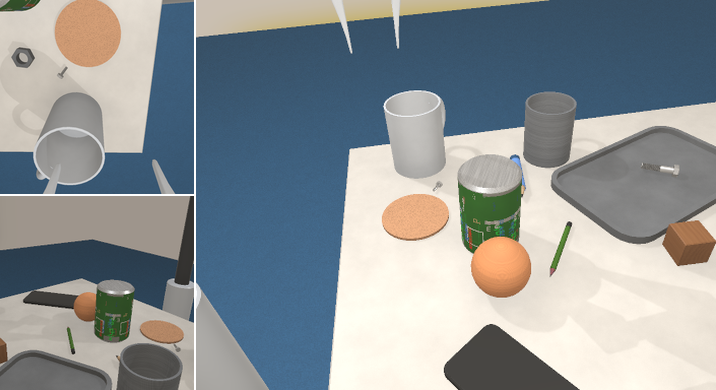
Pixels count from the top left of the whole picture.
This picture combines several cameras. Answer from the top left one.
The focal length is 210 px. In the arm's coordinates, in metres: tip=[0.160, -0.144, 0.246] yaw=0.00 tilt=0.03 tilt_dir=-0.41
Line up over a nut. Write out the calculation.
Nut: pixel (19, 61)
Going straight down, the gripper lands at: (99, 66)
Error right in the picture: about -0.116 m
Error up in the picture: about 0.015 m
Picture right, in the arm's axes = (cos(yaw), sin(yaw)) = (cos(0.00), sin(0.00)) = (1.000, 0.000)
Picture up, in the arm's axes = (-sin(yaw), cos(yaw)) = (0.000, 1.000)
Move = error right * picture right + error up * picture up = -0.116 * (1.000, 0.000) + 0.015 * (0.000, 1.000) = (-0.116, 0.015) m
New position = tip + move = (0.160, -0.144) + (-0.116, 0.015) = (0.044, -0.129) m
Distance to move = sqrt((-0.116)^2 + 0.015^2) = 0.117 m
Lined up already (within 0.02 m)? 0.117 >= 0.02, so no
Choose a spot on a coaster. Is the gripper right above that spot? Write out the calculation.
Coaster: pixel (87, 32)
Going straight down, the gripper lands at: (99, 66)
Error right in the picture: about -0.014 m
Error up in the picture: about 0.051 m
Picture right, in the arm's axes = (cos(yaw), sin(yaw)) = (cos(0.00), sin(0.00)) = (1.000, 0.000)
Picture up, in the arm's axes = (-sin(yaw), cos(yaw)) = (0.000, 1.000)
Move = error right * picture right + error up * picture up = -0.014 * (1.000, 0.000) + 0.051 * (0.000, 1.000) = (-0.014, 0.051) m
New position = tip + move = (0.160, -0.144) + (-0.014, 0.051) = (0.146, -0.093) m
Distance to move = sqrt((-0.014)^2 + 0.051^2) = 0.053 m
Lined up (within 0.02 m)? 0.053 >= 0.02, so no
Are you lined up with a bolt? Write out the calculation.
Bolt: pixel (62, 73)
Going straight down, the gripper lands at: (99, 66)
Error right in the picture: about -0.057 m
Error up in the picture: about -0.007 m
Picture right, in the arm's axes = (cos(yaw), sin(yaw)) = (cos(0.00), sin(0.00)) = (1.000, 0.000)
Picture up, in the arm's axes = (-sin(yaw), cos(yaw)) = (0.000, 1.000)
Move = error right * picture right + error up * picture up = -0.057 * (1.000, 0.000) + (-0.007) * (0.000, 1.000) = (-0.057, -0.007) m
New position = tip + move = (0.160, -0.144) + (-0.057, -0.007) = (0.103, -0.151) m
Distance to move = sqrt((-0.057)^2 + (-0.007)^2) = 0.057 m
Lined up (within 0.02 m)? 0.057 >= 0.02, so no
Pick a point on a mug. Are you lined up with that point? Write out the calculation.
Mug: pixel (71, 143)
Going straight down, the gripper lands at: (99, 66)
Error right in the picture: about -0.052 m
Error up in the picture: about -0.120 m
Picture right, in the arm's axes = (cos(yaw), sin(yaw)) = (cos(0.00), sin(0.00)) = (1.000, 0.000)
Picture up, in the arm's axes = (-sin(yaw), cos(yaw)) = (0.000, 1.000)
Move = error right * picture right + error up * picture up = -0.052 * (1.000, 0.000) + (-0.120) * (0.000, 1.000) = (-0.052, -0.120) m
New position = tip + move = (0.160, -0.144) + (-0.052, -0.120) = (0.108, -0.264) m
Distance to move = sqrt((-0.052)^2 + (-0.120)^2) = 0.131 m
Lined up (within 0.02 m)? 0.131 >= 0.02, so no
